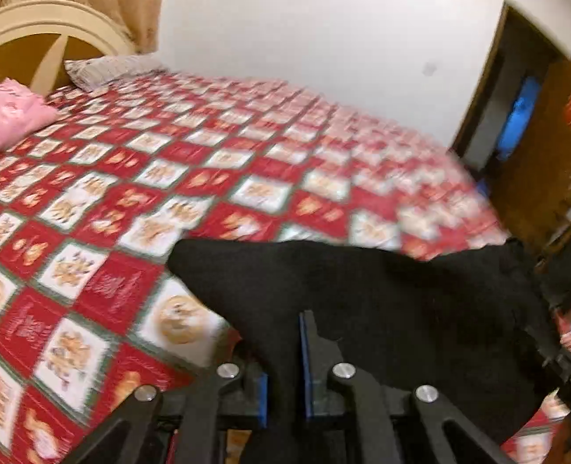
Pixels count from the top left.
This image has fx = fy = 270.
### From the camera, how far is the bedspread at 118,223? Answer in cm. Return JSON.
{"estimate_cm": 32}

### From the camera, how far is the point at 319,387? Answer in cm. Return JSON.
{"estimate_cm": 7}

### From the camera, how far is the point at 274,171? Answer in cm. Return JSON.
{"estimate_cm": 49}

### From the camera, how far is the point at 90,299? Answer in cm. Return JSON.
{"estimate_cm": 23}

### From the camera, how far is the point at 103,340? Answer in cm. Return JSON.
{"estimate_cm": 20}

